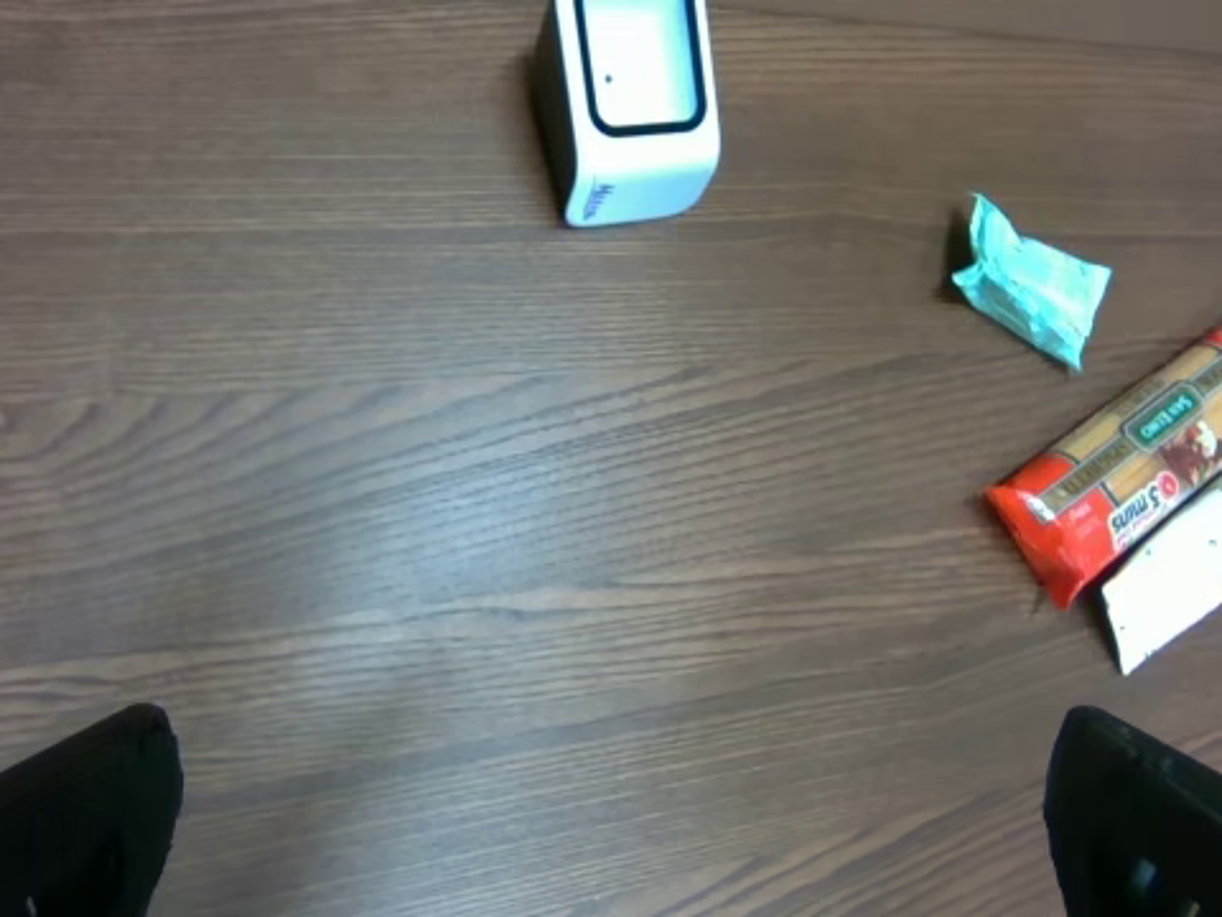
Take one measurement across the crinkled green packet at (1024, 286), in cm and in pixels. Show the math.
Actual size ≈ 6.5 cm
Edge pixels: (1003, 325), (1048, 246)
Size in the image = √((1048 - 1003)² + (325 - 246)²) = 91 px
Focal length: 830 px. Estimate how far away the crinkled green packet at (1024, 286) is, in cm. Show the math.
Depth = focal length · actual size / size in the image = 830 · 6.5 / 91 = 59.3 cm
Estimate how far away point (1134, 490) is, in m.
0.547
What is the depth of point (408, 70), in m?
0.490
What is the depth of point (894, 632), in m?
0.512
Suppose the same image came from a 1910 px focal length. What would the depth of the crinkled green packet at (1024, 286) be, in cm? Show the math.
Depth = focal length · actual size / size in the image = 1910 · 6.5 / 91 = 136.4 cm
